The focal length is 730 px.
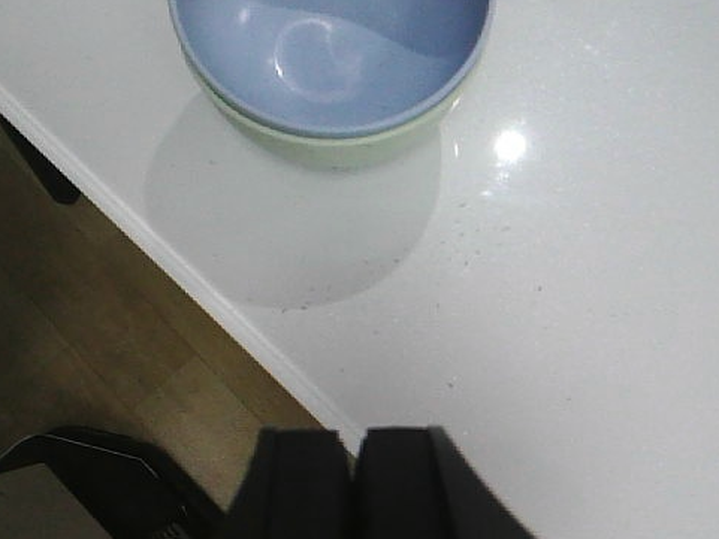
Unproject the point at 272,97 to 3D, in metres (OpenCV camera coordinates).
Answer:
(-0.042, -0.082, 0.353)

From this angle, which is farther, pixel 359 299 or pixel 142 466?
pixel 142 466

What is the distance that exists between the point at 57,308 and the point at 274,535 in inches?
46.46

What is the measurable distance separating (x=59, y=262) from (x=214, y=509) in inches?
18.93

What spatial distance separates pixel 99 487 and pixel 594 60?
0.818m

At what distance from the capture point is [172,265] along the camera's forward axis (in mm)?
342

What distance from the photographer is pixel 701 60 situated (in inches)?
15.13

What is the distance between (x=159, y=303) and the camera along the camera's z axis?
1164mm

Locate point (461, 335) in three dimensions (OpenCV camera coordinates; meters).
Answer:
(0.045, 0.029, 0.329)

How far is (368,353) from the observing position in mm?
326

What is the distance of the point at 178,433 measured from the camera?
109.4 centimetres

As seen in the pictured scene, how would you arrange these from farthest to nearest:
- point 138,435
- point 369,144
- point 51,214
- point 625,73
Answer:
point 51,214, point 138,435, point 625,73, point 369,144

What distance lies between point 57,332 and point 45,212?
21.2 centimetres

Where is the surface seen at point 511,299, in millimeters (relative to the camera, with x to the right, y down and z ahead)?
(69, 14, 335)

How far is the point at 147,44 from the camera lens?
15.16 inches

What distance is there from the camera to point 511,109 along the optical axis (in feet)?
1.223

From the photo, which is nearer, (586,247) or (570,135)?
(586,247)

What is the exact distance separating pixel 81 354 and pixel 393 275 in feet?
3.037

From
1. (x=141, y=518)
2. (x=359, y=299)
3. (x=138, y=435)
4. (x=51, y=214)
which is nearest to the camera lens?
(x=359, y=299)

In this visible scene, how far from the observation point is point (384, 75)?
35.9cm

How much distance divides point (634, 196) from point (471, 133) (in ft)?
0.271

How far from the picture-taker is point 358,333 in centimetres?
32.9

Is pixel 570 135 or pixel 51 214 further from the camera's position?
pixel 51 214
